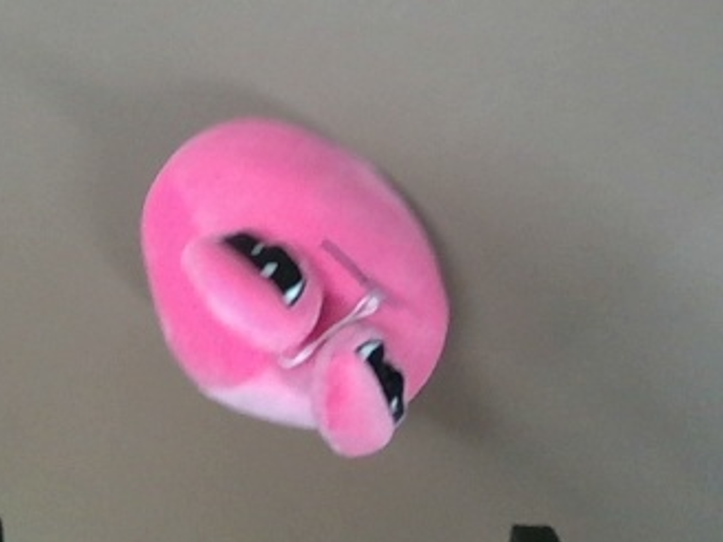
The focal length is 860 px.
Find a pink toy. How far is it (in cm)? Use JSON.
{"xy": [292, 265], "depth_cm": 37.6}
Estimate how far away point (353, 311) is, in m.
0.40
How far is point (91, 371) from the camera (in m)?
0.58
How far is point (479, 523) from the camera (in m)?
0.57
